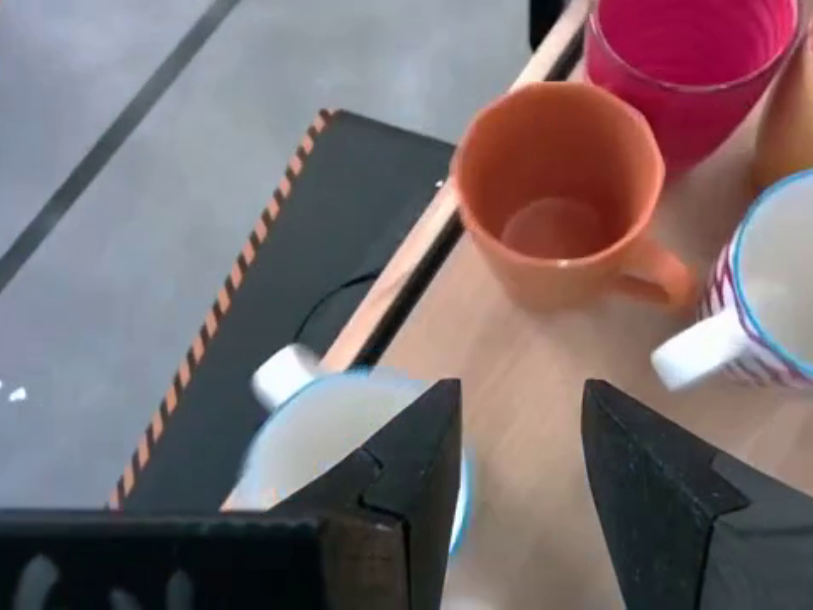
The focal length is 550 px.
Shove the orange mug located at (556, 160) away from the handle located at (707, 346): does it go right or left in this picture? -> Left
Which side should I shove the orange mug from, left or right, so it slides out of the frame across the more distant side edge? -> Right
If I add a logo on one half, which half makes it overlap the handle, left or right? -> Right
